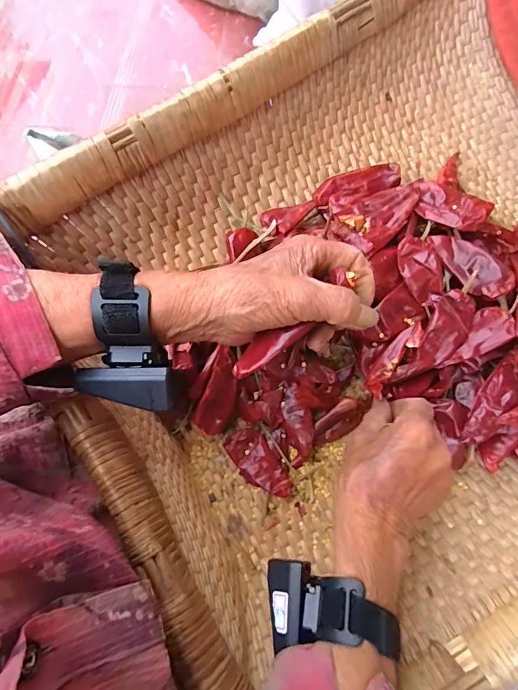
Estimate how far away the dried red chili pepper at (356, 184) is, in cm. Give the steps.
Edge pixels: (312, 195), (400, 173)
Real size ≈ 8.8 cm
Size in the image = √((400 − 312)² + (195 − 173)²) = 91 px
Focal length ≈ 410 px
Distance from the camera = focal length × real size ÷ size in the image = 410 × 8.8 ÷ 91 = 39.6 cm
